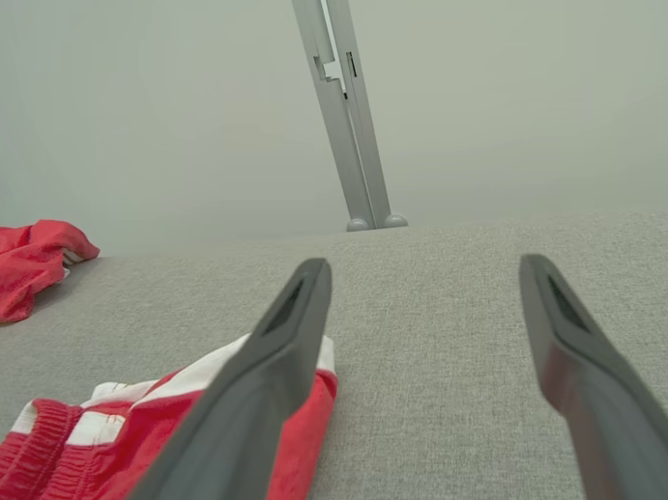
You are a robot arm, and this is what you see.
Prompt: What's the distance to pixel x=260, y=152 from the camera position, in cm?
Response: 80.1 centimeters.

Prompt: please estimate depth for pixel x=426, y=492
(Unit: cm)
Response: 21.3 centimeters.

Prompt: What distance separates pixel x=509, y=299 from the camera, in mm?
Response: 309 millimeters.

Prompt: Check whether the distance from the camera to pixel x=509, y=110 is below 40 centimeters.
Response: No.

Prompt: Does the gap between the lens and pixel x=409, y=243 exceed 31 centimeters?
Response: Yes.

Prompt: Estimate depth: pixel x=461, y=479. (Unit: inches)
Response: 8.4 inches.

